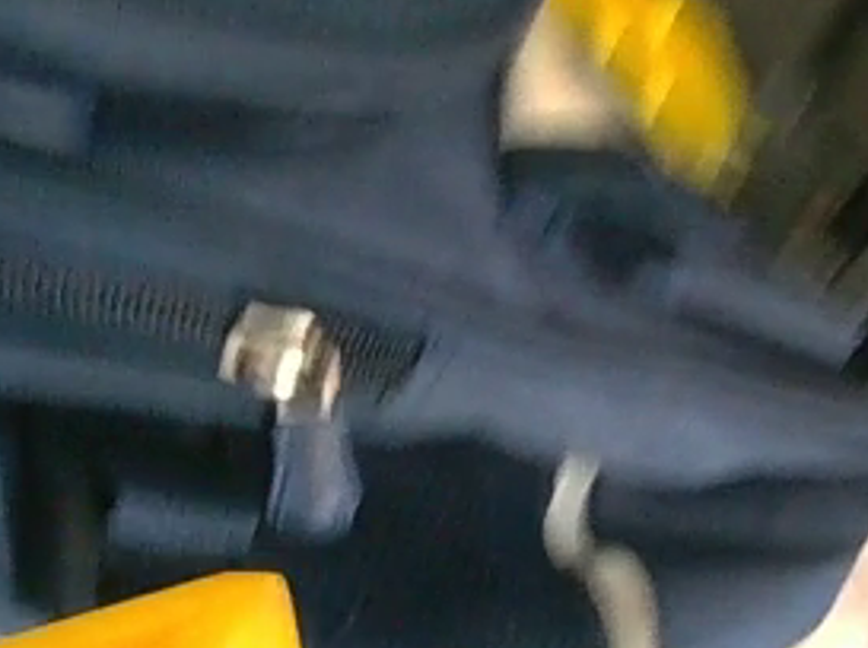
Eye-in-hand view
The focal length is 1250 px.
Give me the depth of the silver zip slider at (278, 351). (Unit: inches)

7.1 inches

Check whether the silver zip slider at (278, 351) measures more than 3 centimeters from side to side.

no

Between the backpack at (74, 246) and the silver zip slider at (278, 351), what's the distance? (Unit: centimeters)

3.2 centimeters

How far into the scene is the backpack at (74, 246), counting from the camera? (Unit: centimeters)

16.8 centimeters

